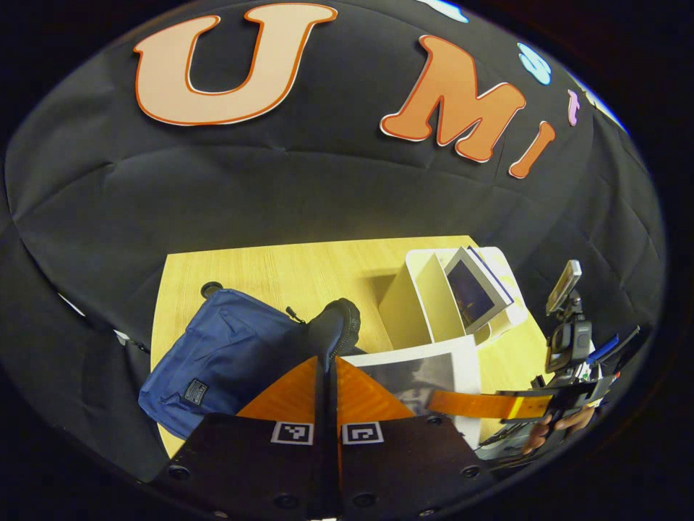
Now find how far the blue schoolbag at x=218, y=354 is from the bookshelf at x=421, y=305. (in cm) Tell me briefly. About 37.9cm.
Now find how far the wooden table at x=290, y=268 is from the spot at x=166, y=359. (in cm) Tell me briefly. About 40.9cm.
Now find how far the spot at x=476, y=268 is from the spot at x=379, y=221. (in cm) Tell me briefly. About 34.5cm.
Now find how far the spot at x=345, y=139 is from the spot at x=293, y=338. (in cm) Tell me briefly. About 44.2cm.
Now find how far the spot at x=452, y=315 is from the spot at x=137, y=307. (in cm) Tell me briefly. About 86.0cm.
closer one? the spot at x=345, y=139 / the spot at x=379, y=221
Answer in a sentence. The closer one is the spot at x=345, y=139.
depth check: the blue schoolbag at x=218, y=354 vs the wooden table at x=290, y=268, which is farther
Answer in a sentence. The wooden table is further.
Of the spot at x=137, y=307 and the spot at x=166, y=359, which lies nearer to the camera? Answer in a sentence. That's the spot at x=166, y=359.
